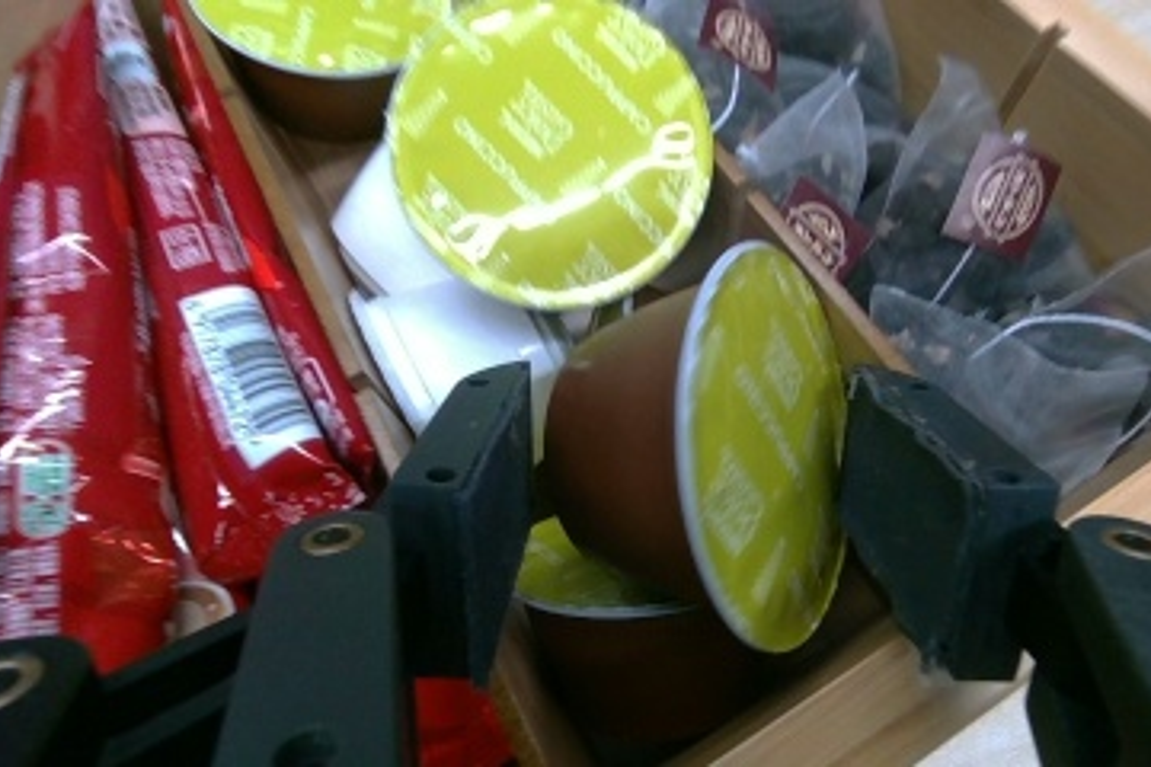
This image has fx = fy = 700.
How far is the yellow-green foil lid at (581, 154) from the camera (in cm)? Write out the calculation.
Real size ≈ 5.1 cm
Opposite edges: (394, 154), (711, 154)
Size in pixels = 711 − 394 = 317 px
Depth = focal length × real size / size in pixels = 700 × 5.1 / 317 = 11.3 cm
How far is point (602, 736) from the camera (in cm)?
10.8
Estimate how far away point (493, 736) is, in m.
0.106
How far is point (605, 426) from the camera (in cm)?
8.2
